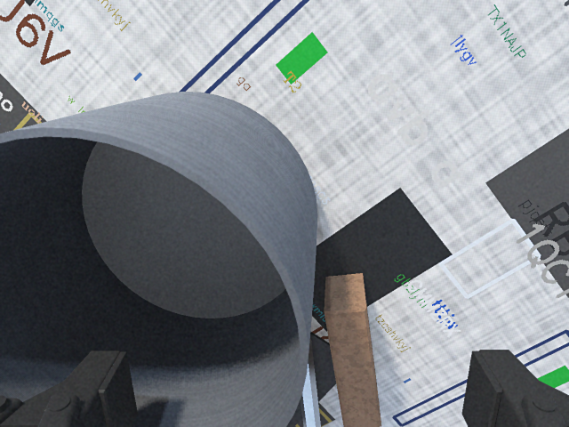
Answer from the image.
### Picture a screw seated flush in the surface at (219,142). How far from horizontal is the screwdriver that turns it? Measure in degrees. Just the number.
1

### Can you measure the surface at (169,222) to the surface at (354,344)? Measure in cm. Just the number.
8.4

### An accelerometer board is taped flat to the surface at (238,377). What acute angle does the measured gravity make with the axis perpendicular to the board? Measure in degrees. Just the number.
89

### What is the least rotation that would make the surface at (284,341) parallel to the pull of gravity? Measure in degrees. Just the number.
1

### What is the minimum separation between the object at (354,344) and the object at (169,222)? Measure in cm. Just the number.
0.9

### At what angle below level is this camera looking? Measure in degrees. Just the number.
68

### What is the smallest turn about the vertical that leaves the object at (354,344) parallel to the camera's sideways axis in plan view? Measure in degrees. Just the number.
80

